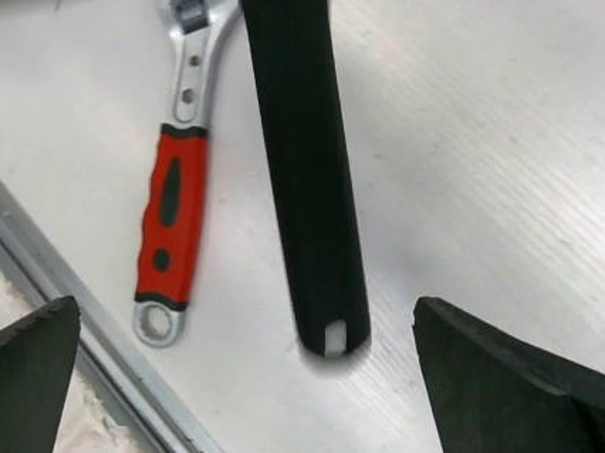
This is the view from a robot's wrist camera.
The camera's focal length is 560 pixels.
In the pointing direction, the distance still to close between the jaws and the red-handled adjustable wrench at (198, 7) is 22.2 cm.
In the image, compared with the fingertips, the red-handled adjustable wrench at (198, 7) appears higher.
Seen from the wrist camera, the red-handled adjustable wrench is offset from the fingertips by 2.6 cm to the left.
